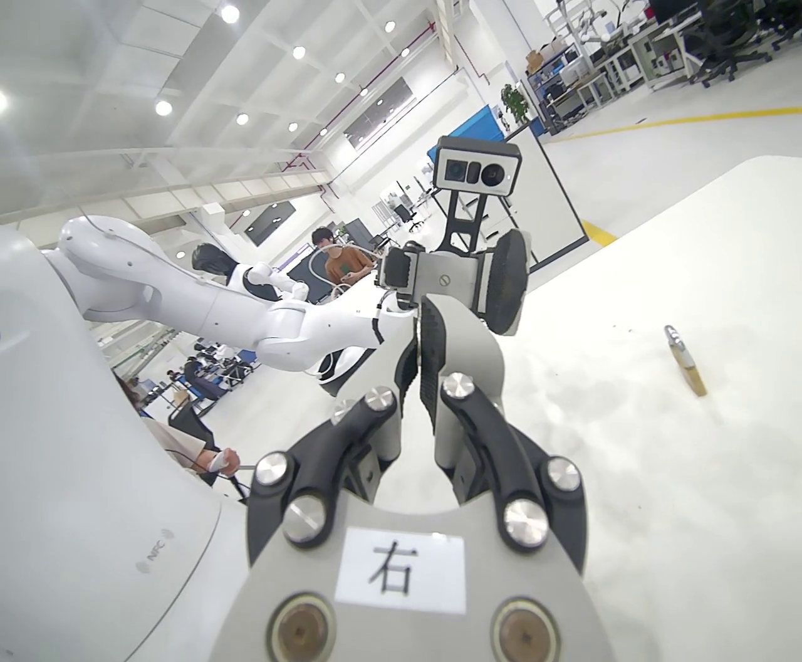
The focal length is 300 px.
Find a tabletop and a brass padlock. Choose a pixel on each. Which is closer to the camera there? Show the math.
Tabletop: pixel (720, 251), depth ≈ 34.3 cm
Brass padlock: pixel (686, 367), depth ≈ 24.8 cm
Comparison: 24.8 < 34.3
Answer: brass padlock
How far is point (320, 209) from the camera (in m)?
5.997
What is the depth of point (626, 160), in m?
2.879
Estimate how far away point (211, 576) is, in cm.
26.5
